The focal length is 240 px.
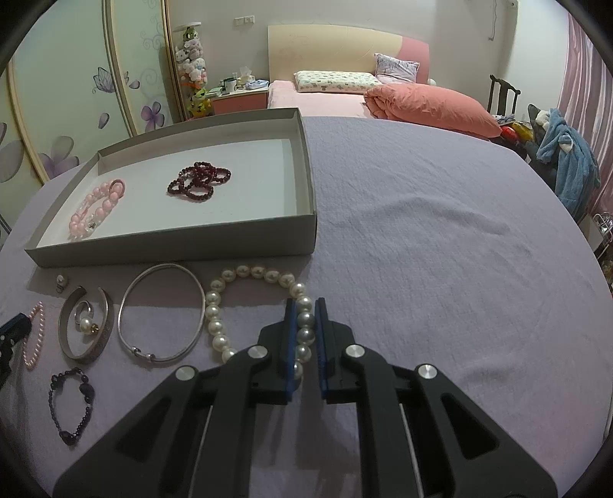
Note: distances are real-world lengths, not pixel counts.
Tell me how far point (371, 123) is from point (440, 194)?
0.175 m

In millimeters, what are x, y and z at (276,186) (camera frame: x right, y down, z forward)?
(-25, -55, 198)

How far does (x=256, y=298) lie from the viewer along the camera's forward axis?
0.436 feet

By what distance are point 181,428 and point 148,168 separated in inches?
11.60

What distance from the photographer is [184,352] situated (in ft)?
0.359

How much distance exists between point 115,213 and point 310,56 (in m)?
2.037

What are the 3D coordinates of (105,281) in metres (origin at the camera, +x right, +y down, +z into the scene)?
(-0.158, 0.025, 0.134)

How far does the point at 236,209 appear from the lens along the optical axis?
0.179 metres

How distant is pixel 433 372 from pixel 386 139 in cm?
28.9

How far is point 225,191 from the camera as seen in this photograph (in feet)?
0.638

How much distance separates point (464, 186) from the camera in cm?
21.3

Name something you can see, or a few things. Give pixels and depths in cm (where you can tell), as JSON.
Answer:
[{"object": "floral wardrobe", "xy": [57, 95]}, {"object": "bed", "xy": [383, 95], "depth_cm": 97.3}, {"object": "big white pearl bracelet", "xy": [214, 306]}, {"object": "thin silver bangle", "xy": [161, 310]}, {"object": "black bead bracelet", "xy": [71, 402]}, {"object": "purple cloth", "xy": [440, 249], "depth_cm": 15.6}]

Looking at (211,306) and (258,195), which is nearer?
(211,306)

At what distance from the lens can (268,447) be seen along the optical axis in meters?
0.081

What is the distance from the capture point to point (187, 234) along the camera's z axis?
4.85 inches

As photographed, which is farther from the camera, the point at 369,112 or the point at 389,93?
the point at 369,112

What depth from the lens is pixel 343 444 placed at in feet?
0.269
